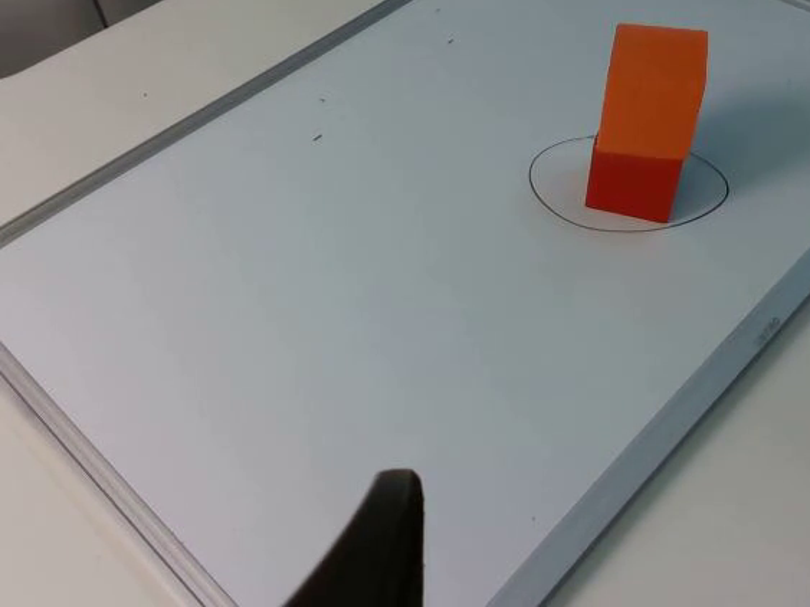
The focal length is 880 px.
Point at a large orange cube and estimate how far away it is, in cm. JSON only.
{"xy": [656, 74], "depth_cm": 47.2}
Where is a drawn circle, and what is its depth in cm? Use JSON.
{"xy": [557, 174], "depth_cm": 55.9}
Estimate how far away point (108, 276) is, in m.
0.524
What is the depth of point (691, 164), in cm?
56.3
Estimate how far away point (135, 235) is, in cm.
54.6
